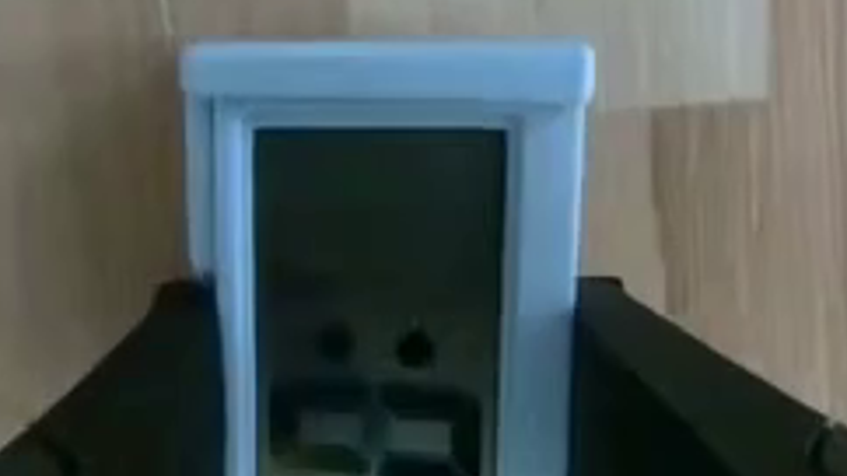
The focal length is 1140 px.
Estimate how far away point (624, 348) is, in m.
0.089
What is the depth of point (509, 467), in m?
0.106
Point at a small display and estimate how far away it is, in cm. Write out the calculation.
Position in the image: (379, 201)
Endpoints: (257, 381), (498, 381)
Size in pixels = 498 - 257 = 241 px
Physical size ≈ 2.3 cm
Distance = focal length · physical size / size in pixels = 1140 · 2.3 / 241 = 10.9 cm
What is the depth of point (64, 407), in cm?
7.8
